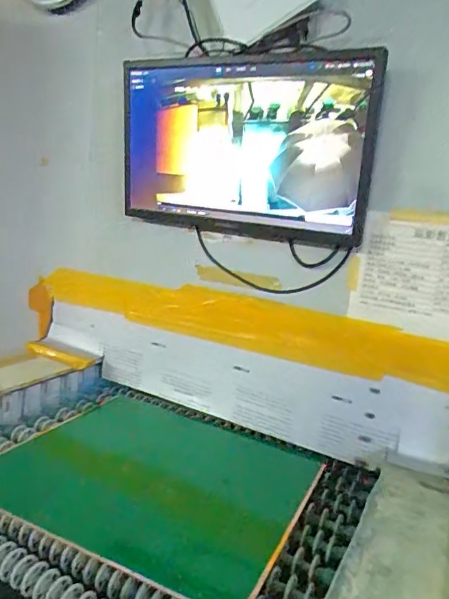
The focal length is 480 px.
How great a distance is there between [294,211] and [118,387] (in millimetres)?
603

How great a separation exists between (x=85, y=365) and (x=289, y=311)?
51.5 centimetres

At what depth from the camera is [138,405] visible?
110.1 cm

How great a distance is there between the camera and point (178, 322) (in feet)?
3.467

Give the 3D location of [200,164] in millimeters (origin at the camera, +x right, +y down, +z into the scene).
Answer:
(-46, -256, 902)

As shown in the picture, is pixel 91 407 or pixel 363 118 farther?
pixel 91 407

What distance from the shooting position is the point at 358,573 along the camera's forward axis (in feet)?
1.799

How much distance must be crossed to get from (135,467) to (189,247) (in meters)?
0.501

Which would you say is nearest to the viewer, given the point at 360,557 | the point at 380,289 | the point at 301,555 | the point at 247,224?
the point at 360,557

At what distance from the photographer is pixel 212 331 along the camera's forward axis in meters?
1.017

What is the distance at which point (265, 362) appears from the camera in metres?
0.958

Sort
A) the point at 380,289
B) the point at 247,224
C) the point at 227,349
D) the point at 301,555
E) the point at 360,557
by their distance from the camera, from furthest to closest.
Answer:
the point at 227,349, the point at 247,224, the point at 380,289, the point at 301,555, the point at 360,557

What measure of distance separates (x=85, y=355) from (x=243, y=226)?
1.721ft

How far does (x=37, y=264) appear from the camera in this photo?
1.437m

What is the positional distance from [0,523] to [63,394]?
0.441 m

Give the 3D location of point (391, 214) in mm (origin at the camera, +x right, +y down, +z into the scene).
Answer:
(269, -136, 766)

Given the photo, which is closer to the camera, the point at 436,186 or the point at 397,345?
the point at 436,186

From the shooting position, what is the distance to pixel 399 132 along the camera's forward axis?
0.728 meters

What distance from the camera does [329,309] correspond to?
0.867 meters

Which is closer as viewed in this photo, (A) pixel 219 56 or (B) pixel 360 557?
(B) pixel 360 557

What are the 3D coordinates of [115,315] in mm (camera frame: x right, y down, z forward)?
(-262, 38, 1139)

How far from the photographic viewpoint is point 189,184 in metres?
0.929

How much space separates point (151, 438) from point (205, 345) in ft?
0.819
